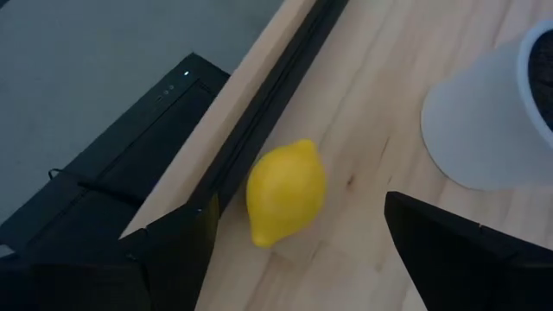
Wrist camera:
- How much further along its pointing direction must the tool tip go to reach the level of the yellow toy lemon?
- Approximately 33 mm.
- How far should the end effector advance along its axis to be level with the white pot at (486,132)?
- Roughly 61 mm ahead of the tips.
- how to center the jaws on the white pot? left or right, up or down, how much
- Correction is 111 mm right and 14 mm up.
